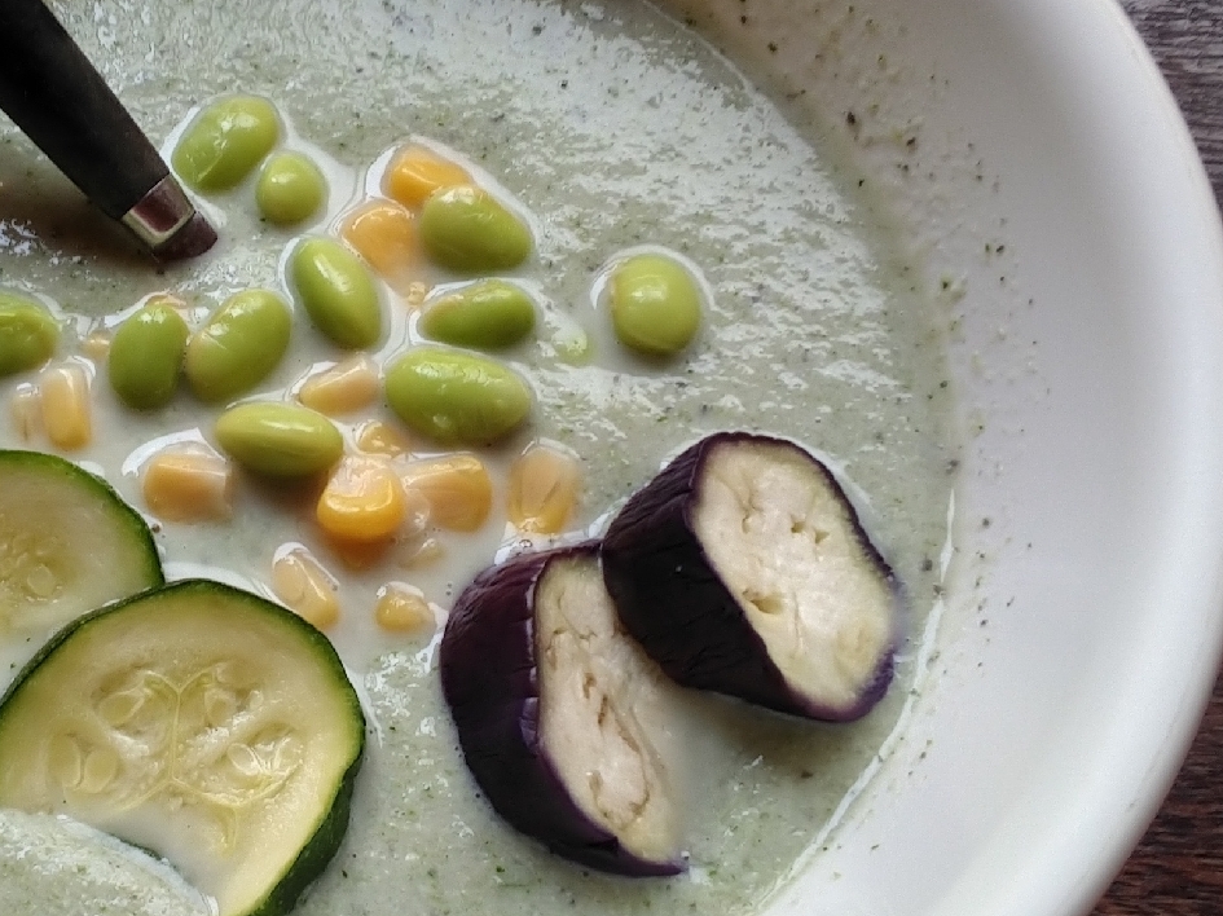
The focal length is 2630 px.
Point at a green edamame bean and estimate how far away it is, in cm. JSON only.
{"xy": [457, 396], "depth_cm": 29.8}
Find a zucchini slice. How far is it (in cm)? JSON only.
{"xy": [189, 739], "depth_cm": 28.5}
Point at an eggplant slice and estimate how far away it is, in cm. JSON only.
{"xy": [561, 713], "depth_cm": 28.1}
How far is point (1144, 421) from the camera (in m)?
0.270
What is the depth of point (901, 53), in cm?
30.1
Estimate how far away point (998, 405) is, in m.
0.296
